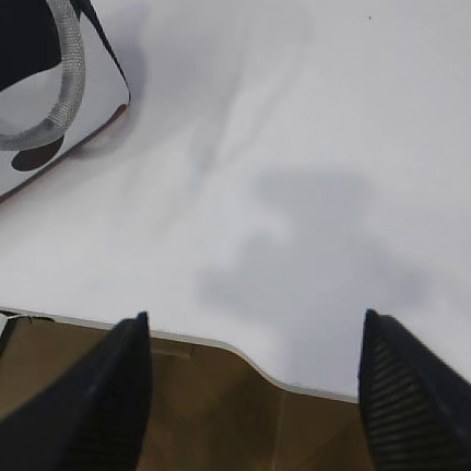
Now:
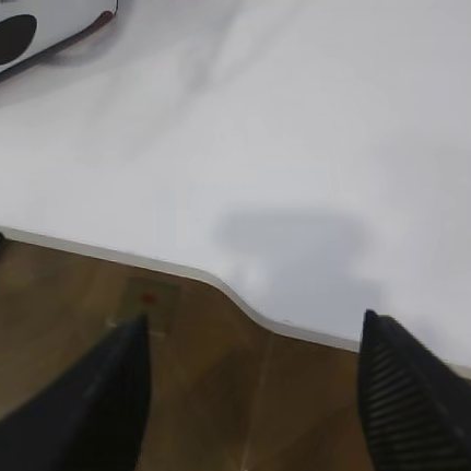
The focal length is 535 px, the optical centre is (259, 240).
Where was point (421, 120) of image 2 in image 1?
[404, 185]
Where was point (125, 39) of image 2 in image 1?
[140, 128]
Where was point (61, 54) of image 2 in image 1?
[87, 146]
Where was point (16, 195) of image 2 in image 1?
[62, 284]
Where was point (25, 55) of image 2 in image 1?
[57, 155]
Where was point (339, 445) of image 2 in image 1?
[361, 449]
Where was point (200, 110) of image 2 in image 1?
[211, 192]
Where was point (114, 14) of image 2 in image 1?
[127, 105]
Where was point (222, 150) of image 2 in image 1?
[232, 228]
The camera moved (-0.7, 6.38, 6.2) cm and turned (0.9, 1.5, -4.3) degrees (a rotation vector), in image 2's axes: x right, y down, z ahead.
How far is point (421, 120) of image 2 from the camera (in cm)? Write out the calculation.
In image 1: (404, 185)
Lens distortion: small
Corrected for the turn = (404, 185) rotated by (-0.9, -1.5, 4.3) degrees = (392, 204)
Disparity in y = 204 - 120 = 84 px
Pixels from centre = 204 - 240 = -36 px
Depth = (focal length * move down - pixels from centre * move ahead) / disparity = (535 * 6.38 - (-36) * 6.2) / 84 = (3413.3 - (-223.2)) / 84 = 3636.5 / 84 = 43.3 cm
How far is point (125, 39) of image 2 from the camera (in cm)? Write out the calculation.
In image 1: (140, 128)
Lens distortion: small
Corrected for the turn = (140, 128) rotated by (-0.9, -1.5, 4.3) degrees = (134, 127)
Disparity in y = 127 - 39 = 88 px
Pixels from centre = 127 - 240 = -113 px
Depth = (focal length * move down - pixels from centre * move ahead) / disparity = (535 * 6.38 - (-113) * 6.2) / 88 = (3413.3 - (-700.6)) / 88 = 4113.9 / 88 = 46.7 cm
